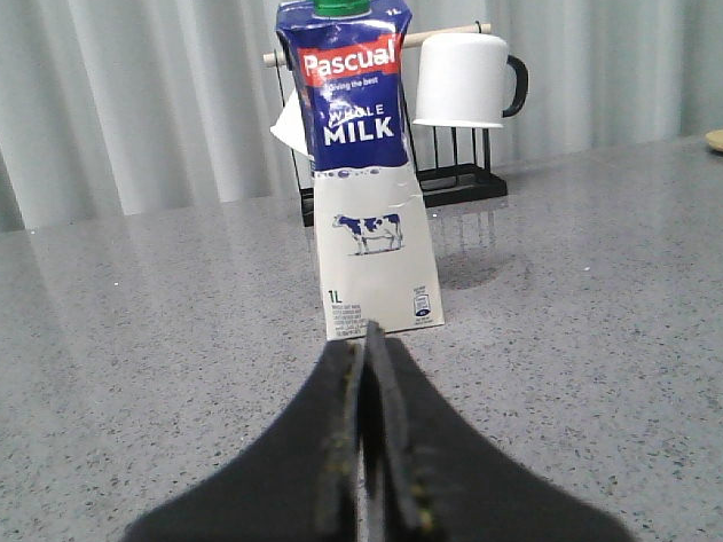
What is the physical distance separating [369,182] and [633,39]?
613 mm

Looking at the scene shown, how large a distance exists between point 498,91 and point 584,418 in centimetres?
38.4

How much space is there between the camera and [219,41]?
0.69 m

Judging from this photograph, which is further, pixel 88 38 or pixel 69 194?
pixel 69 194

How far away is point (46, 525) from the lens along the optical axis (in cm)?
24.0

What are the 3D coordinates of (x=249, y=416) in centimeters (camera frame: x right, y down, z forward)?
(-5.8, 7.4, 29.4)

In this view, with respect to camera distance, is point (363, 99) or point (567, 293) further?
point (567, 293)

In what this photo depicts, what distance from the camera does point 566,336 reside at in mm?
328

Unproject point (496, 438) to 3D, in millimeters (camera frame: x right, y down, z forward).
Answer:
(60, 74, 255)

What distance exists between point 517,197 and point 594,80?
256mm

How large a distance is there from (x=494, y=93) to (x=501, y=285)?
0.24 meters

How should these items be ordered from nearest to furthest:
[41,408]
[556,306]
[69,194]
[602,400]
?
[602,400] → [41,408] → [556,306] → [69,194]

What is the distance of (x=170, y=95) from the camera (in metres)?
0.72

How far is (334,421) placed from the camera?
0.257ft

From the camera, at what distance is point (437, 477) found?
2.49 inches

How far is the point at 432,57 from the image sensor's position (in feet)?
1.79

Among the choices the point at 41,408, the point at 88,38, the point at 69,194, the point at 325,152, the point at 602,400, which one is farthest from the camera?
the point at 69,194

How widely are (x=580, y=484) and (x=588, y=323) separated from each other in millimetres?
135

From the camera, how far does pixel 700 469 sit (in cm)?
22.5

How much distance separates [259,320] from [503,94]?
34.5 cm

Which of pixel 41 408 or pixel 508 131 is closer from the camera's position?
pixel 41 408

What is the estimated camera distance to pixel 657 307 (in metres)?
0.35

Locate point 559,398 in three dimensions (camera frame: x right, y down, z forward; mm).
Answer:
(95, 61, 276)
